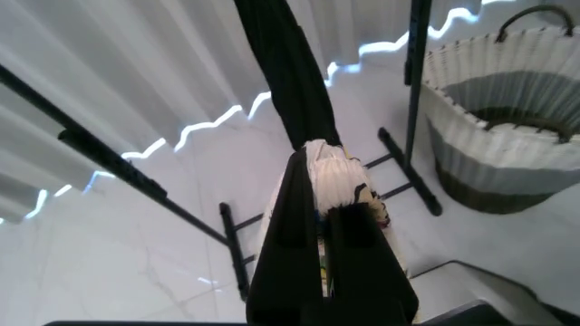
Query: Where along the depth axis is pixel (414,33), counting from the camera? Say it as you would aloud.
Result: Sixty-four centimetres
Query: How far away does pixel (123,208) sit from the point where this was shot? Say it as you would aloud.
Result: One hundred thirty-eight centimetres
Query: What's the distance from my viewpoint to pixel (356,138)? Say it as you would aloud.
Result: One hundred twenty-five centimetres
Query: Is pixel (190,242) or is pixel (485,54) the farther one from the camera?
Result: Pixel (190,242)
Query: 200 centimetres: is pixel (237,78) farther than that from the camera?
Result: No
